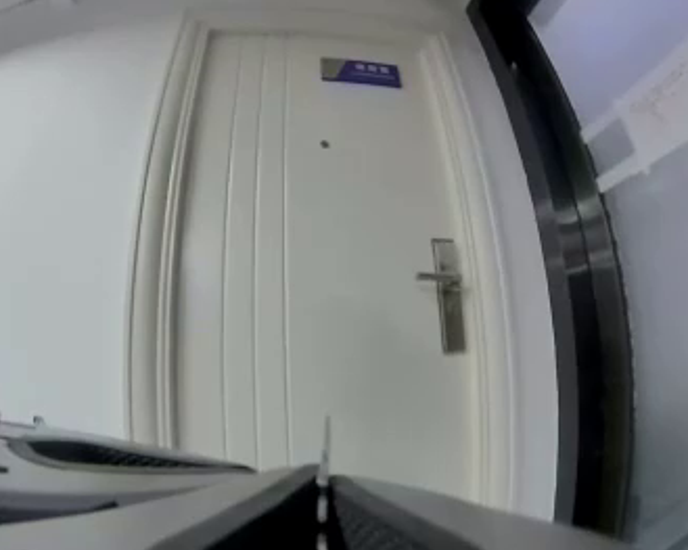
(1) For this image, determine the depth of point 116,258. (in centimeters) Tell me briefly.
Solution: About 71.3 centimetres.
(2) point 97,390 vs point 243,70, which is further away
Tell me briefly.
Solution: Point 243,70 is deeper.
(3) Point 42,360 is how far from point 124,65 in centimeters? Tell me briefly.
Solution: My estimate is 100.9 centimetres.
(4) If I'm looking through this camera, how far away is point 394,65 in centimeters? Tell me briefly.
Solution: 111.4 centimetres from the camera.
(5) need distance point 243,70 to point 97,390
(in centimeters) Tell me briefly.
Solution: Somewhere around 110.2 centimetres.
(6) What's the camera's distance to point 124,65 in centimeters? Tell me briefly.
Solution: Point 124,65 sits about 88.2 centimetres away.
